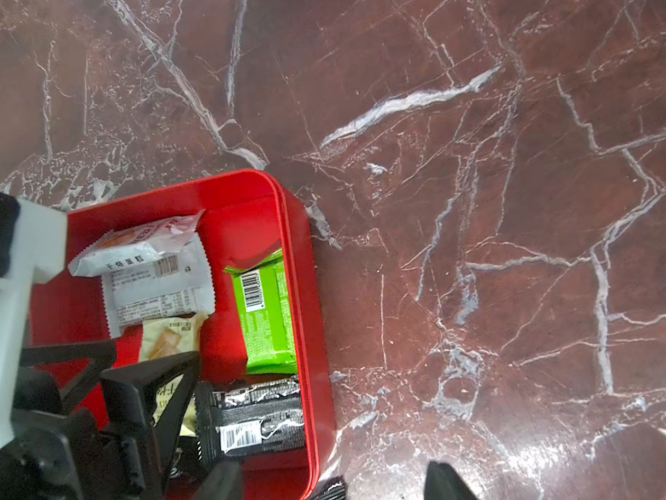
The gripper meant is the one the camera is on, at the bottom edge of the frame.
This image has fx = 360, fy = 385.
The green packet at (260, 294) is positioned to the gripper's left.
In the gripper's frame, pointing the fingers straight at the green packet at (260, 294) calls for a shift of 5 centimetres to the left and 3 centimetres down.
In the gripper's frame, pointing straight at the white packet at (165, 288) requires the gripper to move down.
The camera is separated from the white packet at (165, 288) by 27 centimetres.
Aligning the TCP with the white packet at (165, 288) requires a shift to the left.
